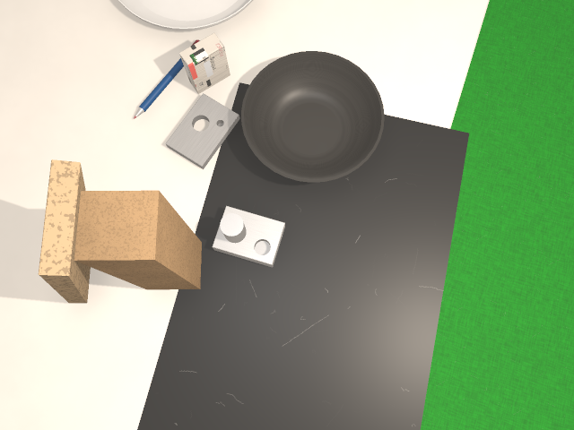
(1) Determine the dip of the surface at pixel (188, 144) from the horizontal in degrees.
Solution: 0°
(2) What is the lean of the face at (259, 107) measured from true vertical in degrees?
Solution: 41°
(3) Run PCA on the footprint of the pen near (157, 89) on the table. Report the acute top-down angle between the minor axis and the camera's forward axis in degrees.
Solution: 55°
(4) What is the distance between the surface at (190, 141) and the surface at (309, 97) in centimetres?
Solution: 14.7 cm
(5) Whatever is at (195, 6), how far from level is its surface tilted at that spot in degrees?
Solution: 0°
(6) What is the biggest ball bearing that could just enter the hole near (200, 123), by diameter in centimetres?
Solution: 2.0 cm
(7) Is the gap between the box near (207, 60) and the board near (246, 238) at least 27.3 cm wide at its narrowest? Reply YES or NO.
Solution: NO
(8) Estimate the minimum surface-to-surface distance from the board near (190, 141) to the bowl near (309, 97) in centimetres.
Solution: 2.1 cm
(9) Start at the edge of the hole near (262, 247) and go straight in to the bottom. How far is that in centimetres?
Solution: 0.9 cm
